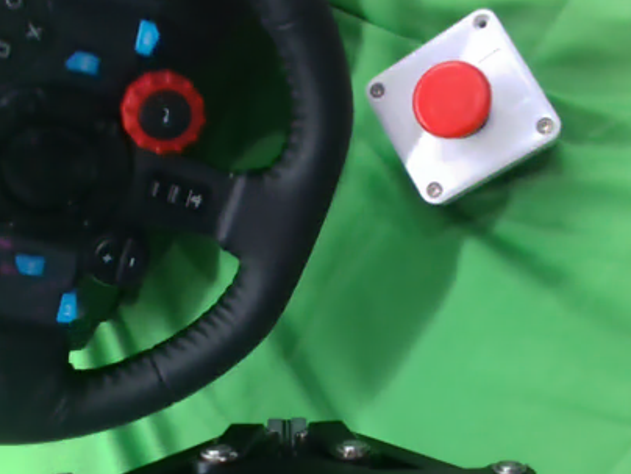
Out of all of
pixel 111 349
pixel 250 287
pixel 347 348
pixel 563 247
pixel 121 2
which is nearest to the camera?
pixel 121 2

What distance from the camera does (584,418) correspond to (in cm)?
38.7

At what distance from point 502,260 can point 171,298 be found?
0.690ft

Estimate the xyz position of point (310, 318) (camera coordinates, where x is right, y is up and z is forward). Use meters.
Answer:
(-0.003, -0.050, 0.434)

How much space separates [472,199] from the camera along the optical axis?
402 mm

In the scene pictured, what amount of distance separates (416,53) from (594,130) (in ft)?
0.362

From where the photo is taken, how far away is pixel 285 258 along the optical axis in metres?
0.343

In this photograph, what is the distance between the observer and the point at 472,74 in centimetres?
30.9

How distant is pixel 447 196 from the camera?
13.48 inches

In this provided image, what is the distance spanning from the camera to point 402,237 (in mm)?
414

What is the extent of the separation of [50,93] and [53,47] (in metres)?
0.019

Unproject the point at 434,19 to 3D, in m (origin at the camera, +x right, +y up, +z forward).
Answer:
(0.067, 0.123, 0.401)

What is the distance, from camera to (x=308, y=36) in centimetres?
30.1

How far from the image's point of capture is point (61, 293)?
0.323 m

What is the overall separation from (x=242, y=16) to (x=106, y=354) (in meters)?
0.245

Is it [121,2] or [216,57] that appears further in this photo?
[216,57]

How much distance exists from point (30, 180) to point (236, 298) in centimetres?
11.0

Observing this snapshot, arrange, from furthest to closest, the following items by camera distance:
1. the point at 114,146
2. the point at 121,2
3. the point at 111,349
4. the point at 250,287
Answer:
1. the point at 111,349
2. the point at 250,287
3. the point at 114,146
4. the point at 121,2

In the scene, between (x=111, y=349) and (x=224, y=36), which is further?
(x=111, y=349)

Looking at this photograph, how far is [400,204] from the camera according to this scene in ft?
1.356

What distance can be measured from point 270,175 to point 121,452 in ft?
0.811

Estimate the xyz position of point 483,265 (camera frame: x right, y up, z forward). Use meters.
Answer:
(0.095, -0.016, 0.400)

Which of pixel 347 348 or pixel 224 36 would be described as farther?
pixel 347 348
